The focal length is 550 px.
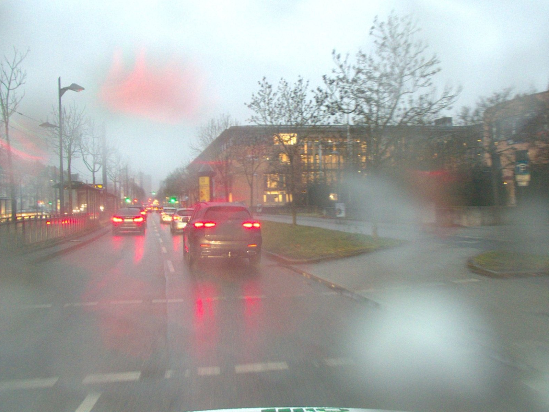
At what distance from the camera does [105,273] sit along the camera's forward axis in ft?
43.4

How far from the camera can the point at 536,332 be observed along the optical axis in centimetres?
670

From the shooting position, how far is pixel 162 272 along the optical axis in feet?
44.0

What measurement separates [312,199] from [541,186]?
4537 cm

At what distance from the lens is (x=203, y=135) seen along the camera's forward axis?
57616 mm

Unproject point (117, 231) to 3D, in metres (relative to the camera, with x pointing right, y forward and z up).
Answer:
(-8.79, 31.14, -1.36)

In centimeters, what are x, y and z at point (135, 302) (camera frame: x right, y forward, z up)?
(-227, 907, -151)

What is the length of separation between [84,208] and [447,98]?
69.0 feet

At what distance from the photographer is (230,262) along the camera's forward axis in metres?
13.4

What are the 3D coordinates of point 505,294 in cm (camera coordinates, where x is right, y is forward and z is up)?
(391, 934, -143)

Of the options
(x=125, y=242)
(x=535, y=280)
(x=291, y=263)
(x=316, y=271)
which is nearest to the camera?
(x=535, y=280)

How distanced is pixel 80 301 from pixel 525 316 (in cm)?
695

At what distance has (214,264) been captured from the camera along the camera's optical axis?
13.3 metres

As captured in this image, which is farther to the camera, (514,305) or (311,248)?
(311,248)

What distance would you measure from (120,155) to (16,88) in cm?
2513

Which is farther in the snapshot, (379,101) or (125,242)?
(125,242)

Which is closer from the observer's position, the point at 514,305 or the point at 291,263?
the point at 514,305

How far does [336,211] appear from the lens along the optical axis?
36.2 metres

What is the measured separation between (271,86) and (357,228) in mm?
12120

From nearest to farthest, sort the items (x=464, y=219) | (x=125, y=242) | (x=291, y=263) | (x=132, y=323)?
(x=132, y=323) → (x=291, y=263) → (x=125, y=242) → (x=464, y=219)

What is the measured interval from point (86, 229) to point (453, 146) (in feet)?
68.7

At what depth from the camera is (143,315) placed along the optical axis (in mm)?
7936

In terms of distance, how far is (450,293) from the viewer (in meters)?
9.46
